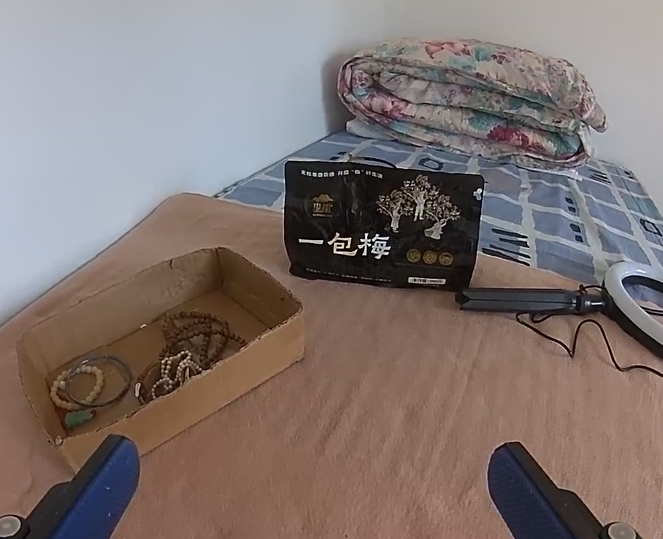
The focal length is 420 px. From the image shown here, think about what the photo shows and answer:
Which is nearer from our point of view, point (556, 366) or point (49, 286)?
point (556, 366)

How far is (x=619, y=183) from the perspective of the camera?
1.088 metres

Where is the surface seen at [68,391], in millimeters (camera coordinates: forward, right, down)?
(350, -263, 116)

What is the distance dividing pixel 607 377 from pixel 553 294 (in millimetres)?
129

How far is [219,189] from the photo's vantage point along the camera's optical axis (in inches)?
33.79

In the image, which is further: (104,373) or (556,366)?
(556,366)

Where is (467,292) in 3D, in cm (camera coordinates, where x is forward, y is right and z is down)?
(47.9, 16.0, 2.4)

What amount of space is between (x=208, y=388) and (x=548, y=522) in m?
0.300

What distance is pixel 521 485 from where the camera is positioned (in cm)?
8.6

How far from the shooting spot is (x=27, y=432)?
0.311 m

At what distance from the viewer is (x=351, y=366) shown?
41.1cm

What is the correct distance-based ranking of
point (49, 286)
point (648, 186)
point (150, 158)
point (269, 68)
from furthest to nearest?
point (648, 186) → point (269, 68) → point (150, 158) → point (49, 286)

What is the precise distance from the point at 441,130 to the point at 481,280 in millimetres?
711

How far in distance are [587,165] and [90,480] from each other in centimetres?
150.4

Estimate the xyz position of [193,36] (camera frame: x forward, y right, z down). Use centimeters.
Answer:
(66.7, -24.6, -43.9)

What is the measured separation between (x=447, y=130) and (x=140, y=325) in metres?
0.968

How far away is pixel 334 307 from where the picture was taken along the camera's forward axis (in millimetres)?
494

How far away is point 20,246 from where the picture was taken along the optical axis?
468 mm

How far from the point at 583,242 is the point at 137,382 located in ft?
2.523

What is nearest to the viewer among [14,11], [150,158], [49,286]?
[14,11]

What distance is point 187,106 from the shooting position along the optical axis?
2.324 ft

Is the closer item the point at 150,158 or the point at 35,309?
the point at 35,309

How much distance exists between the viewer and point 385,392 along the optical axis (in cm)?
38.2
